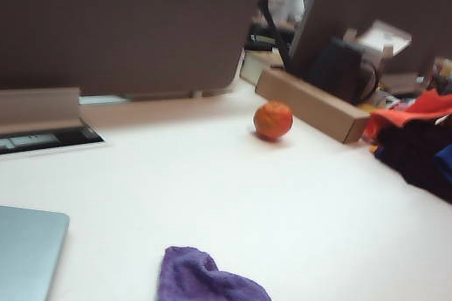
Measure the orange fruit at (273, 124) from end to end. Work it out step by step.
Real size: about 8.1 cm
Endpoints: (273, 100), (273, 139)
Size in the image = 139 - 100 = 39 px
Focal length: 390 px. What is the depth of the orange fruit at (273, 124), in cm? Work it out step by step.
Depth = focal length * real size / size in the image = 390 * 8.1 / 39 = 81.0 cm
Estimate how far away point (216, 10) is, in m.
0.84
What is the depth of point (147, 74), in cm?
83.4
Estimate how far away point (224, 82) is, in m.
1.01
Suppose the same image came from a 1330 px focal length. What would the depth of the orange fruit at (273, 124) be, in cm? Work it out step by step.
Depth = focal length * real size / size in the image = 1330 * 8.1 / 39 = 276.2 cm
